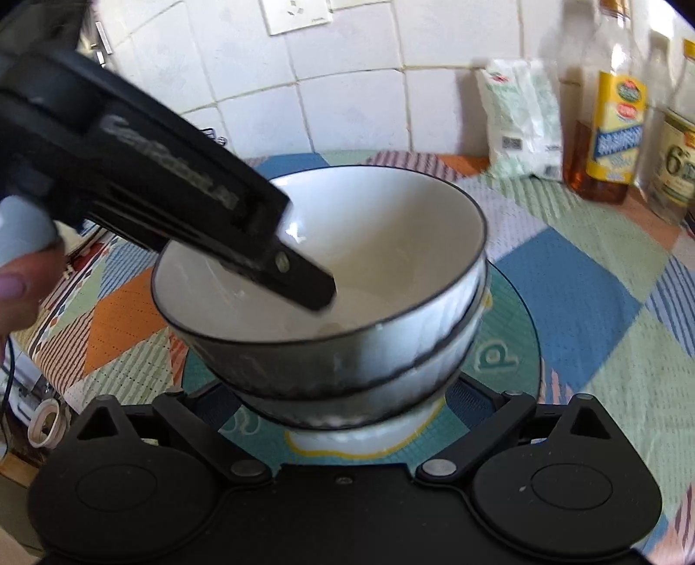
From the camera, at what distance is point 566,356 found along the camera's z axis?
0.179m

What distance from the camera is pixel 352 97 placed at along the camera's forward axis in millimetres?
377

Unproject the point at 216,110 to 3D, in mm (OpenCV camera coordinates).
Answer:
(-213, -320, 441)

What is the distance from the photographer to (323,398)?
75mm

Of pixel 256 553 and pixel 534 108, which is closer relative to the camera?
pixel 256 553

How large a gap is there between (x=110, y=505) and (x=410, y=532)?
0.169ft

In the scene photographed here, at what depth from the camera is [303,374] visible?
0.069 meters

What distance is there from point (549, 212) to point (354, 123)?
11.23 inches

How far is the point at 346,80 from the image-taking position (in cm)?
36.0

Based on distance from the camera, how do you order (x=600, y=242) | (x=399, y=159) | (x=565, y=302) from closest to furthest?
(x=565, y=302)
(x=600, y=242)
(x=399, y=159)

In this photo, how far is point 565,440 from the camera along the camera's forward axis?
57 mm

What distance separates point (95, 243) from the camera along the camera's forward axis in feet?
1.517

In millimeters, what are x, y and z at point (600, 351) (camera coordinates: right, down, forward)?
(182, 35, 173)

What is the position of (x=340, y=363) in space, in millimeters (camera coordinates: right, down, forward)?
(-1, 13, 67)

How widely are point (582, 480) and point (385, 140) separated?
453 millimetres

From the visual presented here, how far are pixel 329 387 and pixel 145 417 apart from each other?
0.182 feet

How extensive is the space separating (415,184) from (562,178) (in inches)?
12.93

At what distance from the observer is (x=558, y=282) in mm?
222

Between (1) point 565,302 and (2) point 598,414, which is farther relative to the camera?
(1) point 565,302

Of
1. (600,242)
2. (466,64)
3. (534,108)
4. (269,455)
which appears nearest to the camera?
(269,455)

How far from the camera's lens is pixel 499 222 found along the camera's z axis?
285 millimetres

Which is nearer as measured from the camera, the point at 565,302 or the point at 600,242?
the point at 565,302

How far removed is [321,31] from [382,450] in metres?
0.456
